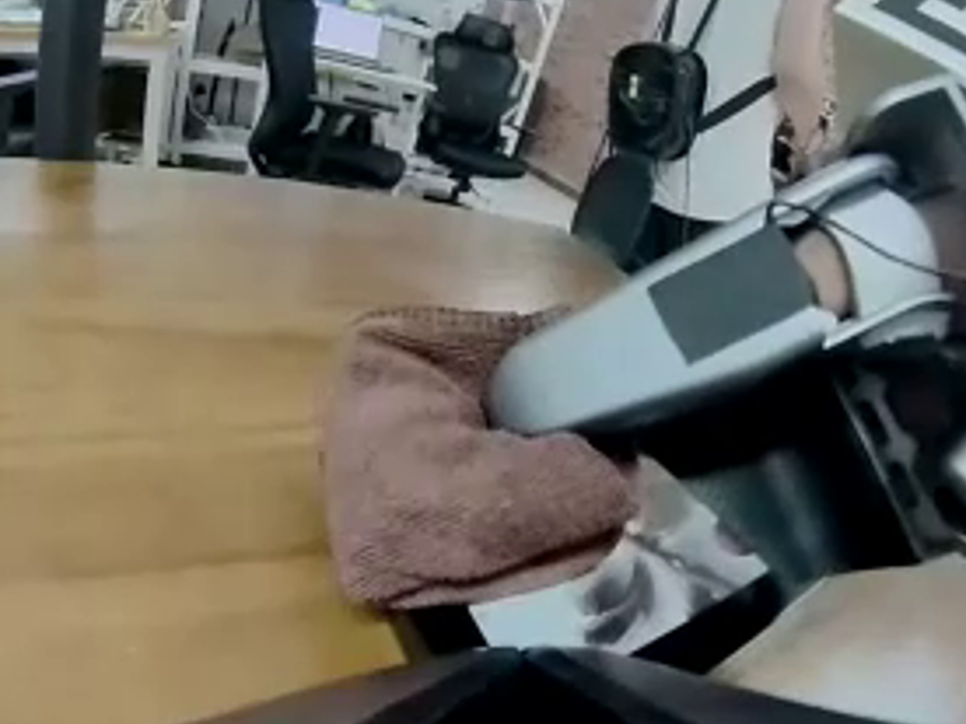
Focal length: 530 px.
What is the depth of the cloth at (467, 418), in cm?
13.0
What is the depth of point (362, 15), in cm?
227.7
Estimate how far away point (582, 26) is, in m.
3.965
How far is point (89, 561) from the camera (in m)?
0.112
